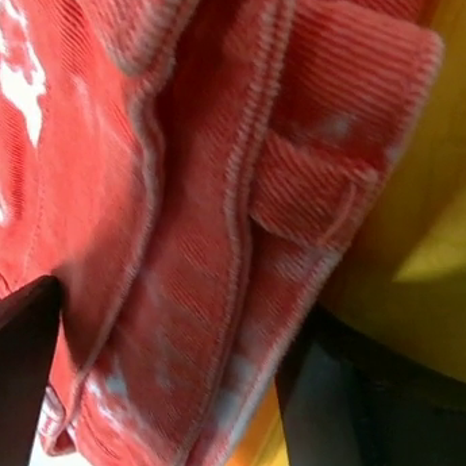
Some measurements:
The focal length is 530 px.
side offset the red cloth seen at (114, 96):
0.004 m left
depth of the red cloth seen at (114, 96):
0.081 m
